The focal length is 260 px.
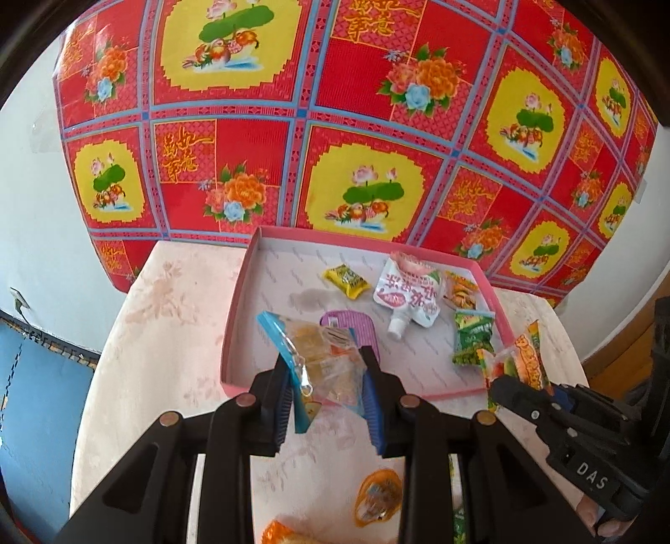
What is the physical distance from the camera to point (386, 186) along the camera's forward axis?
0.762ft

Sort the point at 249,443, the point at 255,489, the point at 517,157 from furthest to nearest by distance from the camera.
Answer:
the point at 517,157, the point at 255,489, the point at 249,443

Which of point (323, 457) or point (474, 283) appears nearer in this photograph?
point (323, 457)

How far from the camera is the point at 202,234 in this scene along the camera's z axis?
0.27 m

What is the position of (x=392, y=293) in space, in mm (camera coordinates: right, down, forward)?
(67, 9, 246)

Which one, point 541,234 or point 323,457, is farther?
point 541,234

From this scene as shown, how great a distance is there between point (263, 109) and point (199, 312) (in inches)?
7.32

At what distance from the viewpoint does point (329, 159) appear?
0.694 feet

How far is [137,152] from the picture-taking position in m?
0.18

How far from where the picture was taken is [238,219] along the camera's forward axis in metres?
0.26

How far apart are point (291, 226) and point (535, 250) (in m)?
0.35

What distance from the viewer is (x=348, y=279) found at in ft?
0.80

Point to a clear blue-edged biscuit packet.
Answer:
(323, 356)

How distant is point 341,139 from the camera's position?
0.20m

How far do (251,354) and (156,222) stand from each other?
0.20 metres

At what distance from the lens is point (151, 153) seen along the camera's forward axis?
0.601 ft

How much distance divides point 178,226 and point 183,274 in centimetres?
6.5

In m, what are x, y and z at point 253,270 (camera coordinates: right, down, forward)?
(-0.071, -0.014, 0.248)
